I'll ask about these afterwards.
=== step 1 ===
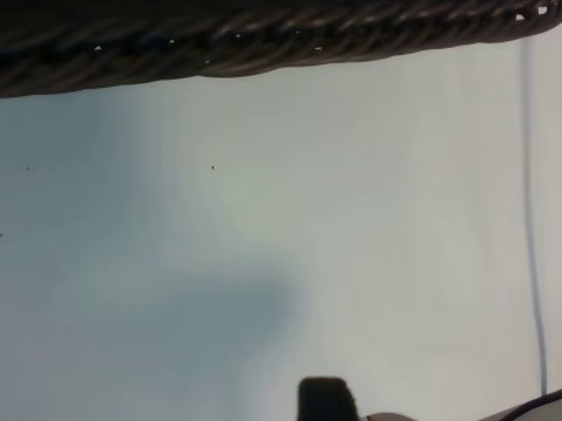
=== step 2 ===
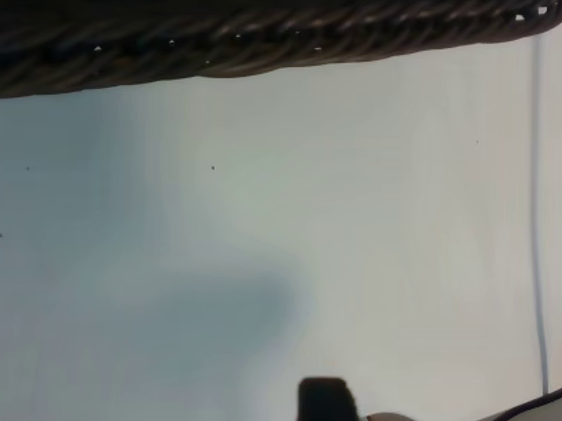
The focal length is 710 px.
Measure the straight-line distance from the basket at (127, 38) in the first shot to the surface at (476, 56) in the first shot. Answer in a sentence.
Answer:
The segment joining the basket at (127, 38) in the first shot and the surface at (476, 56) in the first shot has a length of 25.5 cm.
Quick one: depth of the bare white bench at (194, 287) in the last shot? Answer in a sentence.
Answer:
Measured from the camera, the bare white bench at (194, 287) in the last shot is 32.8 cm away.
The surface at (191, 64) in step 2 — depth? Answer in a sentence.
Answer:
The estimated depth of the surface at (191, 64) in step 2 from the camera is 19.8 cm.
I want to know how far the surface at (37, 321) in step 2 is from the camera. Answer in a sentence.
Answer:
Judging by eye, the surface at (37, 321) in step 2 is 29.1 cm from the camera.
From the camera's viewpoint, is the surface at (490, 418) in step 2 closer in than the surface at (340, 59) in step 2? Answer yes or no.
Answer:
No.
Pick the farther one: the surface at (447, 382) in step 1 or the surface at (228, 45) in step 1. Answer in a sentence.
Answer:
Ranking the surface at (447, 382) in step 1 and the surface at (228, 45) in step 1 by depth, the farther comes out as the surface at (447, 382) in step 1.
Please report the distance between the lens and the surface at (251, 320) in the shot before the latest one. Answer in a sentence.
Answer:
From where the picture was taken, the surface at (251, 320) in the shot before the latest one is about 35.0 cm away.
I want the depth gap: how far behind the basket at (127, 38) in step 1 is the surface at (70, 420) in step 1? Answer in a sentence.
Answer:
The distance from the camera to the surface at (70, 420) in step 1 minus the distance to the basket at (127, 38) in step 1 comes out to 12.1 cm.
